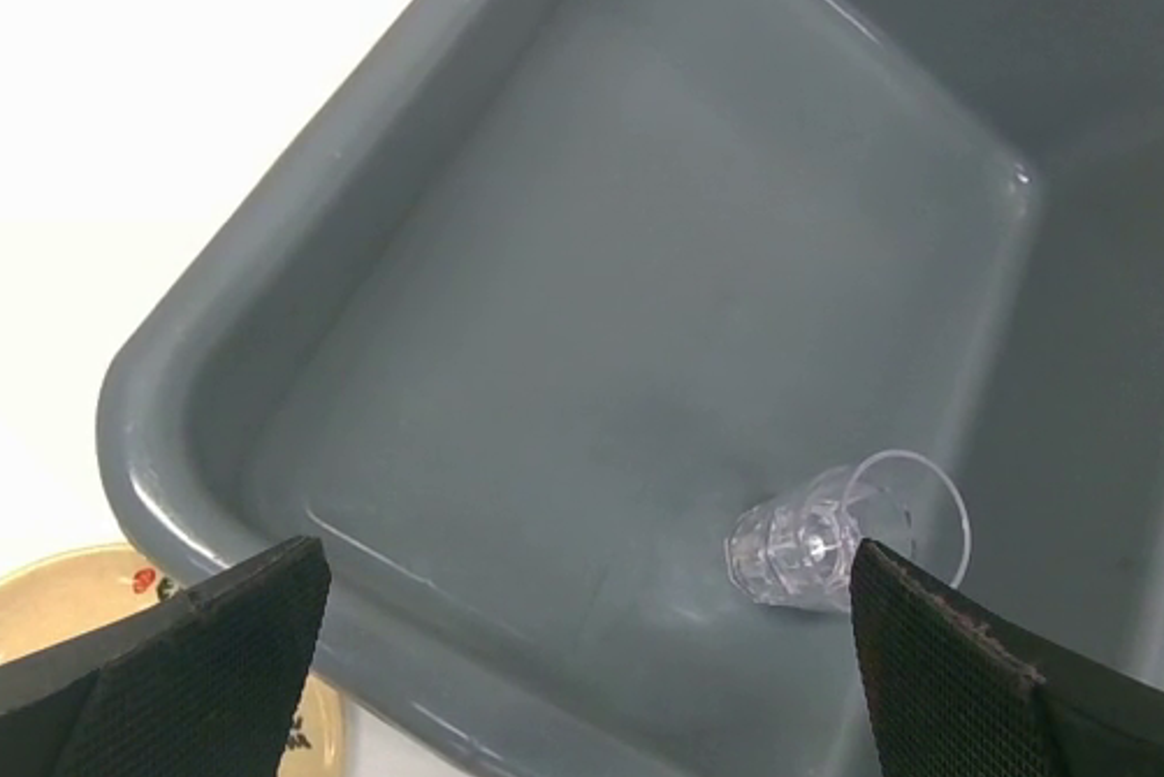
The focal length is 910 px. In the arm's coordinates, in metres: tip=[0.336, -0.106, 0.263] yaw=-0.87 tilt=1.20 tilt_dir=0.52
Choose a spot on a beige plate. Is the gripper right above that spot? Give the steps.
Beige plate: pixel (59, 597)
Going straight down, the gripper lands at: (426, 614)
Error right in the picture ≈ -0.103 m
Error up in the picture ≈ 0.011 m
Picture right, in the arm's axes = (cos(yaw), sin(yaw)) = (cos(-0.87), sin(-0.87)) = (0.645, -0.764)
Picture up, in the arm's axes = (-sin(yaw), cos(yaw)) = (0.764, 0.645)
Move = error right × picture right + error up × picture up = -0.103 × (0.645, -0.764) + 0.011 × (0.764, 0.645) = (-0.058, 0.086) m
New position = tip + move = (0.336, -0.106) + (-0.058, 0.086) = (0.278, -0.020) m
Distance to move = √((-0.058)² + 0.086²) = 0.104 m
Lined up (within 0.02 m)? 0.104 ≥ 0.02, so no
